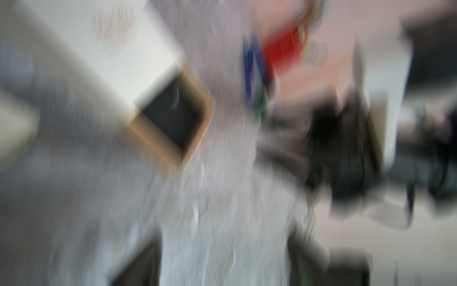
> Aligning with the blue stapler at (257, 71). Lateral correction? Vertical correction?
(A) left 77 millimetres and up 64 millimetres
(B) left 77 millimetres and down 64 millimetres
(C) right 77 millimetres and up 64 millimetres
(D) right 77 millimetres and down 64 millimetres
C
